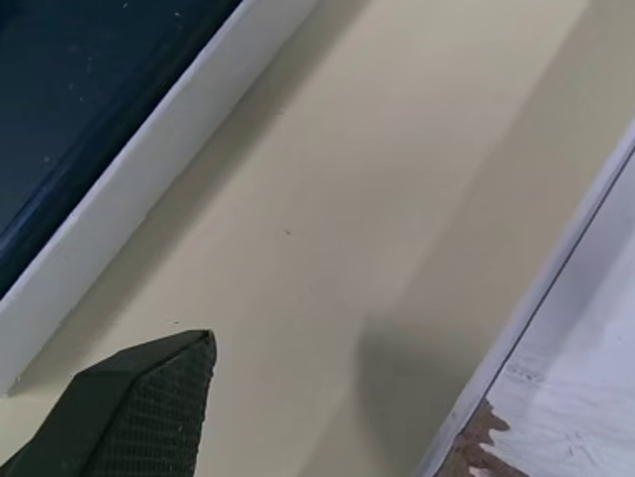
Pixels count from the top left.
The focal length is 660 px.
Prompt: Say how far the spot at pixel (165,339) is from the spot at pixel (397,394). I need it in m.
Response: roughly 0.052 m

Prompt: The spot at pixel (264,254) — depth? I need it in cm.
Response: Around 14.3 cm.

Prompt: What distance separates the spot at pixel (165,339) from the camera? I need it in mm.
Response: It's roughly 97 mm from the lens.

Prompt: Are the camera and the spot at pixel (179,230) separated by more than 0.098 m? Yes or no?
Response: Yes.

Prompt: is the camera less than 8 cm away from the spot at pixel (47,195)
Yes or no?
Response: No.

